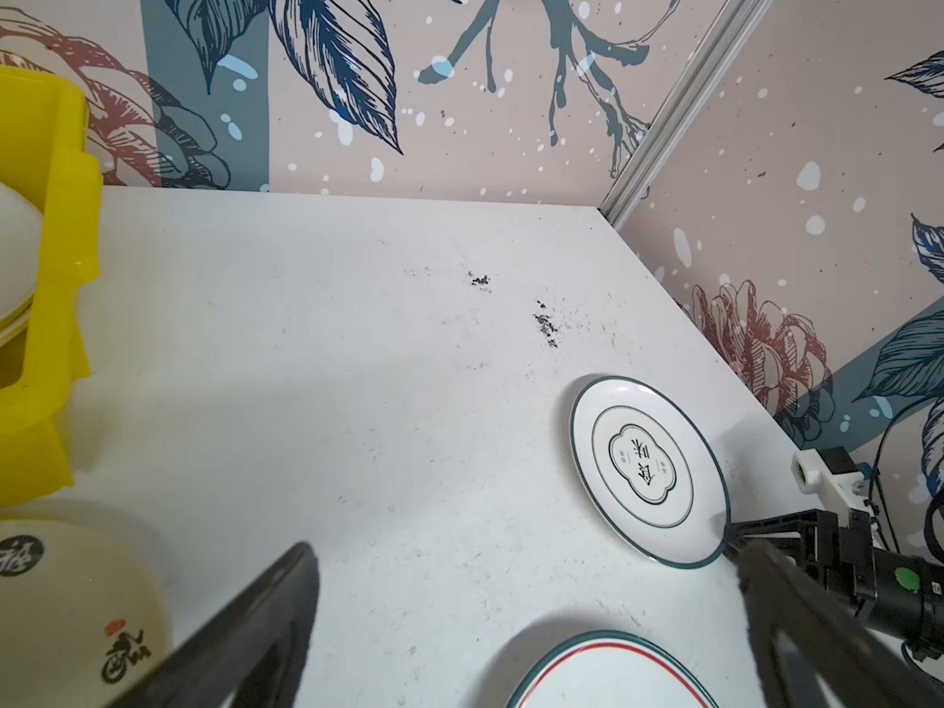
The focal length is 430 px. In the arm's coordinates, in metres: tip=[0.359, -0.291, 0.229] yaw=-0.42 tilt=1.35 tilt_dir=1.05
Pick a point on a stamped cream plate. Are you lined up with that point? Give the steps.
Stamped cream plate: at (16, 604)
Where the gripper would land if it went straight down: below the image
Offset right in the image ~ -0.156 m
Offset up in the image ~ 0.032 m
Image right, in the arm's axes = (cos(yaw), sin(yaw)) = (cos(-0.42), sin(-0.42)) = (0.913, -0.408)
Image up, in the arm's axes = (-sin(yaw), cos(yaw)) = (0.408, 0.913)
Move = offset right * image right + offset up * image up = -0.156 * (0.913, -0.408) + 0.032 * (0.408, 0.913) = (-0.129, 0.093) m
Target = tip + move = (0.359, -0.291) + (-0.129, 0.093) = (0.230, -0.198) m
Length of the move = sqrt((-0.129)**2 + 0.093**2) = 0.159 m
Lined up (within 0.02 m)? 0.159 >= 0.02, so no
